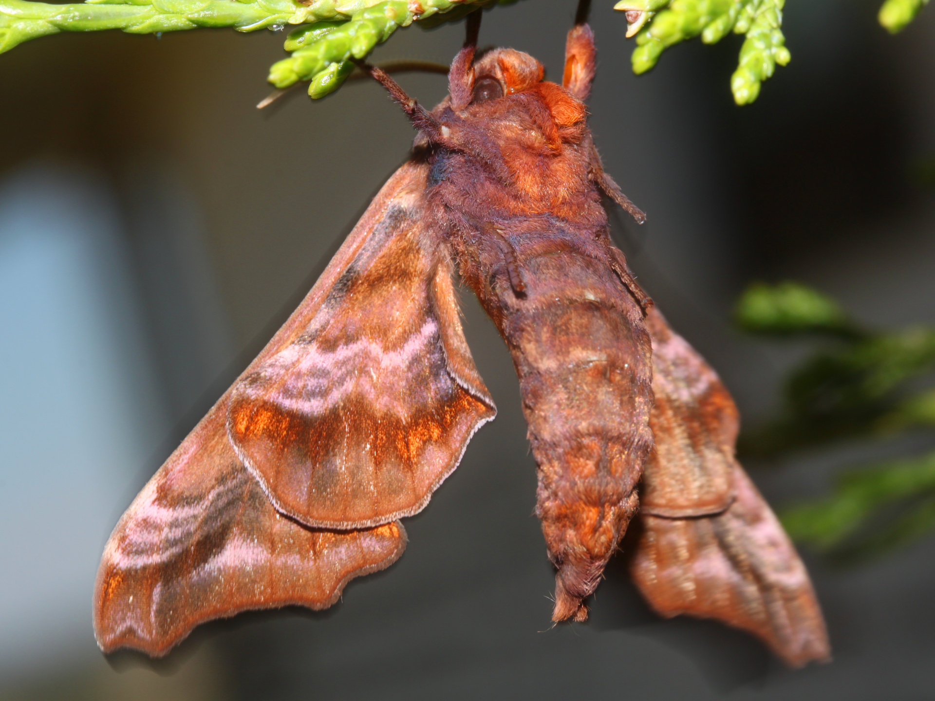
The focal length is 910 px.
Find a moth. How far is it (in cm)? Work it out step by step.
Location: (424, 399)
Edge pixels: (105, 550), (666, 326)
Apparent size = sqrt((666 - 105)^2 + (550 - 326)^2) = 604 px
Real size: about 3.5 cm
Depth = focal length * real size / apparent size = 910 * 3.5 / 604 = 5.3 cm
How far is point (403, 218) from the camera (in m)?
0.054
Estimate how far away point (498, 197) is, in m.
0.052
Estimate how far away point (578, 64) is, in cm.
5.5
